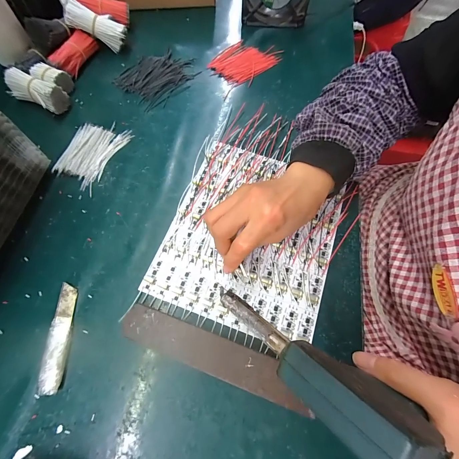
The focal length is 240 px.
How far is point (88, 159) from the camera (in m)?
0.351
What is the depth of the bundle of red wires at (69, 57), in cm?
41.6
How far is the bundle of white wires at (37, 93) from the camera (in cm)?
38.1
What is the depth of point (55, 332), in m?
0.248
